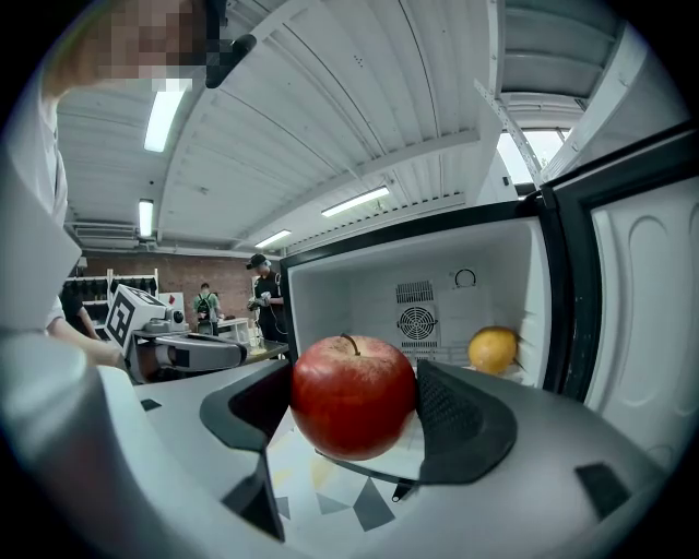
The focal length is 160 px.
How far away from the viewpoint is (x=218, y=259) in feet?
11.992

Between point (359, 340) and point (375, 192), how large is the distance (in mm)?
2510

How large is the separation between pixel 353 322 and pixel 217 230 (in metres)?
4.272

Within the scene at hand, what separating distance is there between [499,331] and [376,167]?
2.392 metres

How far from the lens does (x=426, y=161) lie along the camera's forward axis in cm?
203.3

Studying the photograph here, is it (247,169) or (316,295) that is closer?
(316,295)

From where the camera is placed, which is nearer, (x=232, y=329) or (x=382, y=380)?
(x=382, y=380)

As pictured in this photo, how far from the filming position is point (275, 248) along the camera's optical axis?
4.400 metres

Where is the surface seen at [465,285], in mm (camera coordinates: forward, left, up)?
(322, -257, -16)

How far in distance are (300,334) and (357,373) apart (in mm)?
248

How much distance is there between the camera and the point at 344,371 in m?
0.070

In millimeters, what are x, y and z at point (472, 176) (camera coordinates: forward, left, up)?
(2305, -2225, 1859)

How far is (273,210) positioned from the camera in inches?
116.62

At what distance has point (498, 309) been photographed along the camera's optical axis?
249 millimetres

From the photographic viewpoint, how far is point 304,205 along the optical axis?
105.20 inches

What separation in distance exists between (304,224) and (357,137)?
91.95 inches

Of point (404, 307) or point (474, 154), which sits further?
point (474, 154)

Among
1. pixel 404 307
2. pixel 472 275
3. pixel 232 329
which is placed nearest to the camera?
pixel 472 275

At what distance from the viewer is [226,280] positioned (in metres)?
3.739

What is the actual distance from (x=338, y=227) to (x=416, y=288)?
13.127 ft

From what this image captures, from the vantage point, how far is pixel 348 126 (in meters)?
1.403

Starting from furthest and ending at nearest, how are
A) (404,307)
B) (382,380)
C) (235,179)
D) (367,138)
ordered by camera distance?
1. (235,179)
2. (367,138)
3. (404,307)
4. (382,380)

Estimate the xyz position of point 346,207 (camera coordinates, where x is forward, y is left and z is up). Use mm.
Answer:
(2605, 50, 1168)
